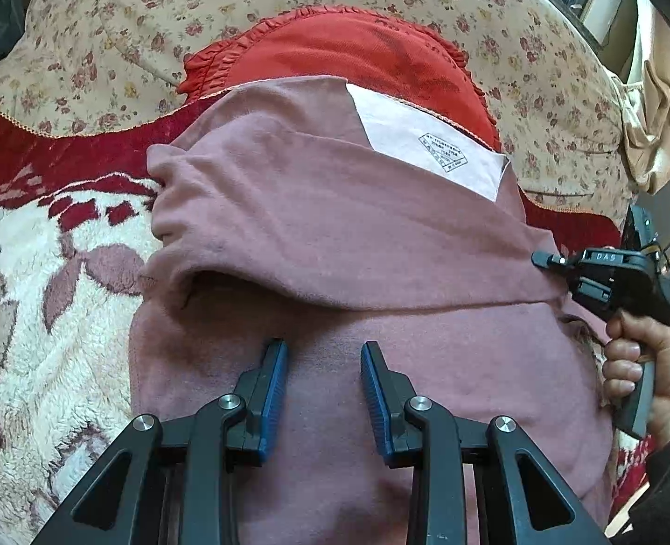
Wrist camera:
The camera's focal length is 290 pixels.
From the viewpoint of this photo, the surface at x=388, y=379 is 0.091 meters away.
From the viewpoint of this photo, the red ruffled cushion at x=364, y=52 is 0.224 meters away.
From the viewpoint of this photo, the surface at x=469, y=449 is 0.064 meters away.
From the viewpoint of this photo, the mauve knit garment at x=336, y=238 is 0.154 meters away.
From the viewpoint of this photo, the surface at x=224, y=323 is 0.113 meters away.
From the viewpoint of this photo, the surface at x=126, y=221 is 0.144 meters away.
